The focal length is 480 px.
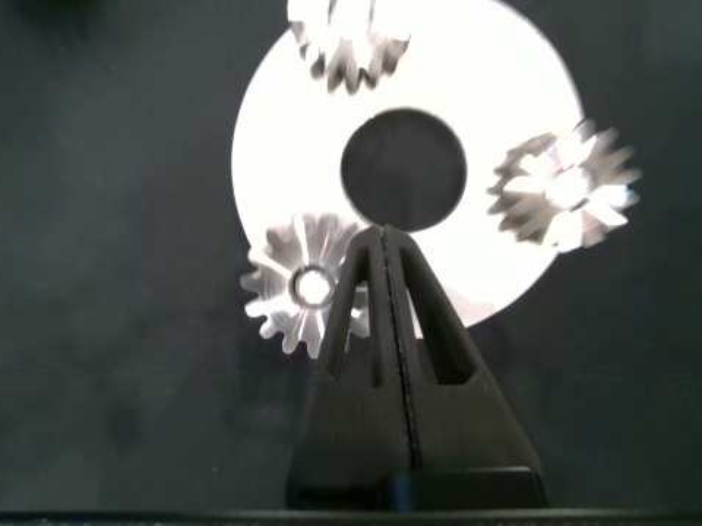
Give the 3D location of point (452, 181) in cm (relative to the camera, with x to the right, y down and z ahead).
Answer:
(4.1, -3.3, 19.4)

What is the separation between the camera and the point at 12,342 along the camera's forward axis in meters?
0.21

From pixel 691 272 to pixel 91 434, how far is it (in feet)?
0.89

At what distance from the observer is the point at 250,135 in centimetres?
18.7

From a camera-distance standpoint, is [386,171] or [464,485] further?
[386,171]

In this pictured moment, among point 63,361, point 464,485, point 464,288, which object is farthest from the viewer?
point 63,361

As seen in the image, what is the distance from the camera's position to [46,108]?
19.8 cm

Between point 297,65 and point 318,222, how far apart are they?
61mm

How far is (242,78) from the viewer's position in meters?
0.19

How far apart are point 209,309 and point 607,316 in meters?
0.17

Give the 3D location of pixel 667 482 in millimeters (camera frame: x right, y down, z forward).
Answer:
(136, 95, 207)

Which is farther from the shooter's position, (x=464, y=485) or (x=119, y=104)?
(x=119, y=104)

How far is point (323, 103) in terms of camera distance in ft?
0.61

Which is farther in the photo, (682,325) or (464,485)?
(682,325)

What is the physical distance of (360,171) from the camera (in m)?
0.20

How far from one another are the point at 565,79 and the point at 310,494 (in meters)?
0.18

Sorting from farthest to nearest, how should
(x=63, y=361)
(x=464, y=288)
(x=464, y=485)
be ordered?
(x=63, y=361) > (x=464, y=288) > (x=464, y=485)

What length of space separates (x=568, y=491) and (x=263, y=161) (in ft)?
0.63

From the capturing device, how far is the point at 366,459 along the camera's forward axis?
6.7 cm

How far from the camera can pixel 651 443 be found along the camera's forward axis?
8.07 inches

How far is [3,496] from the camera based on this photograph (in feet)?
0.72

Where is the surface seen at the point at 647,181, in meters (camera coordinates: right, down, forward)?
(0.117, -0.032, 0.191)

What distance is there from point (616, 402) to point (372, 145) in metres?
0.15
